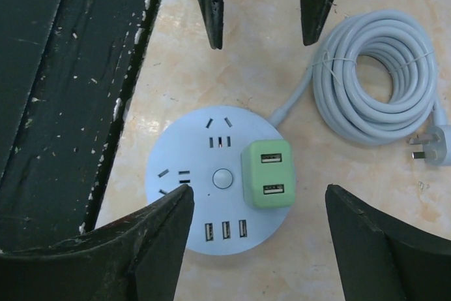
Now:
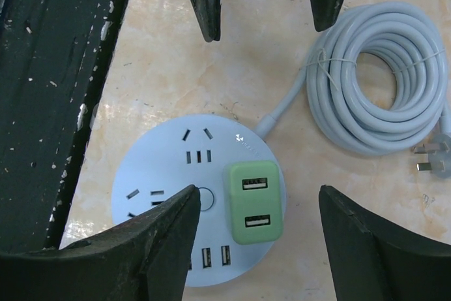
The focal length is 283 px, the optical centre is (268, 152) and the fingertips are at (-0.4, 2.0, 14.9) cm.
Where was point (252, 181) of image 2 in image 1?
[268, 156]
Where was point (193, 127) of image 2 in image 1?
[215, 117]
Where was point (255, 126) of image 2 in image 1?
[268, 118]
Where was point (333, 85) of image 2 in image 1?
[336, 81]
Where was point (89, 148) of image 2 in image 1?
[123, 136]
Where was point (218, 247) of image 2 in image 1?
[236, 221]
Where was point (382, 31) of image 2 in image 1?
[378, 35]
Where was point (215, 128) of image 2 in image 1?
[234, 118]
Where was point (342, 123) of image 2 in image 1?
[344, 114]
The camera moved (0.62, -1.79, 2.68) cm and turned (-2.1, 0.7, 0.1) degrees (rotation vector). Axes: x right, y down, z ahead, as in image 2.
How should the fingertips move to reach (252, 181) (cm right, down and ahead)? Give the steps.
Match in image 1: (268, 156)
Lens distortion: small
With the camera's turn undone = (268, 156) rotated by (2.1, -0.7, -0.1) degrees = (265, 146)
Parallax in y = 146 - 181 = -35 px
Pixels from centre = 146 - 152 = -6 px
Depth = (focal length × move down - pixels from centre × move ahead) / parallax = (283 × (-1.79) - (-6) × 2.68) / (-35) = (-506.57 - (-16.08)) / (-35) = -490.49 / (-35) = 14.0 cm
Right of the camera = (x - centre x) × depth / focal length = (252 - 268) × 14.0 / 283 = -0.8 cm
Down from the camera = (y - centre y) × depth / focal length = (181 - 152) × 14.0 / 283 = 1.4 cm
Offset = (right, down, depth) - fingertips = (-0.8, 1.4, 14.0) - (-0.4, 2.0, 14.9) = (-0.4, -0.6, -0.9) cm
Between the fingers? maybe
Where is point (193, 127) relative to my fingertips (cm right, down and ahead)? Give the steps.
Match in image 1: (215, 117)
Lens distortion: small
With the camera's turn undone = (215, 117) rotated by (2.1, -0.7, -0.1) degrees = (211, 106)
Parallax in y = 106 - 127 = -21 px
Pixels from centre = 106 - 152 = -46 px
Depth = (focal length × move down - pixels from centre × move ahead) / parallax = (283 × (-1.79) - (-46) × 2.68) / (-21) = (-506.57 - (-123.28)) / (-21) = -383.29 / (-21) = 18.3 cm
Right of the camera = (x - centre x) × depth / focal length = (193 - 268) × 18.3 / 283 = -4.8 cm
Down from the camera = (y - centre y) × depth / focal length = (127 - 152) × 18.3 / 283 = -1.6 cm
Offset = (right, down, depth) - fingertips = (-4.8, -1.6, 18.3) - (-0.4, 2.0, 14.9) = (-4.4, -3.6, 3.4) cm
Between the fingers? no
